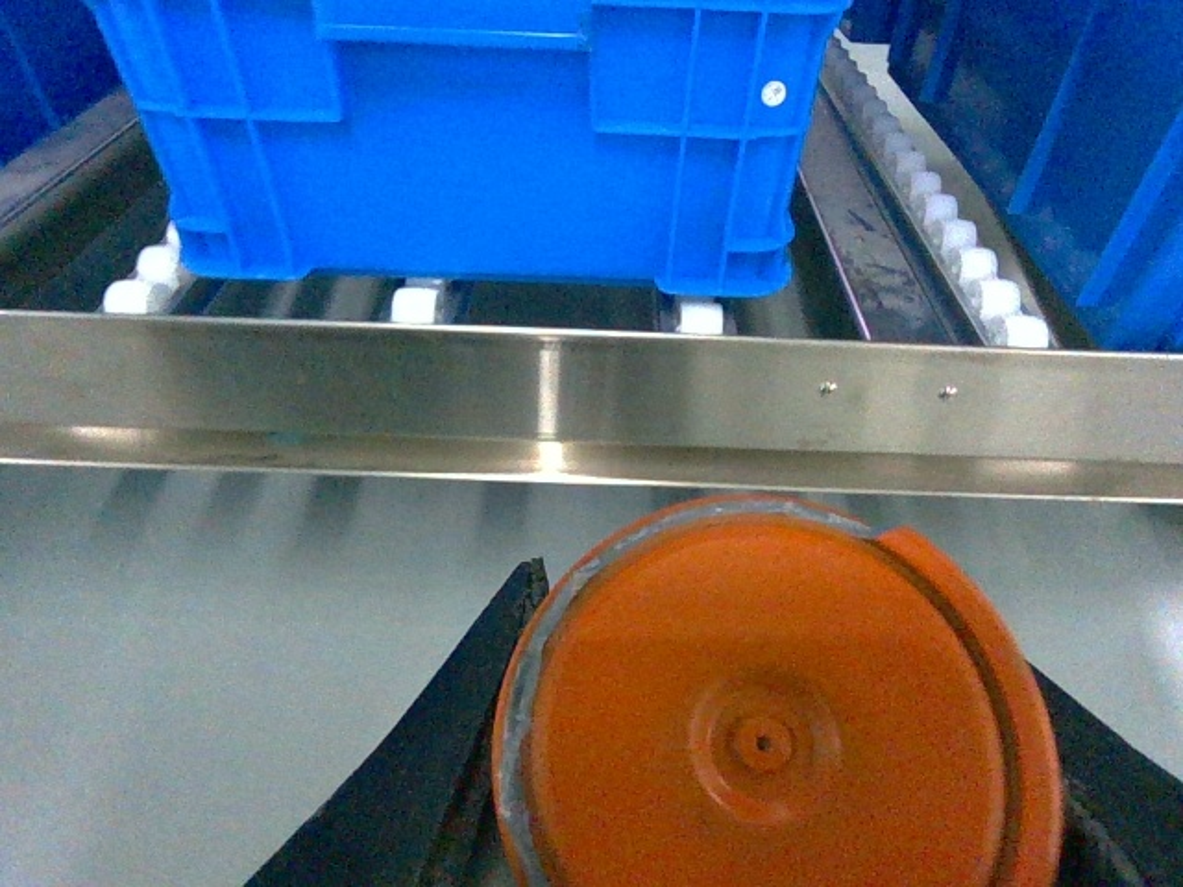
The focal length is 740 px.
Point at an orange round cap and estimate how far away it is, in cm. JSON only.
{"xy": [762, 692], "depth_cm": 6.4}
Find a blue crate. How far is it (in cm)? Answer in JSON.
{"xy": [494, 139], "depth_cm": 31.8}
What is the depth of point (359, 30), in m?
0.278
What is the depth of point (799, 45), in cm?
29.2
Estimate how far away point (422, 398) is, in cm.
35.7
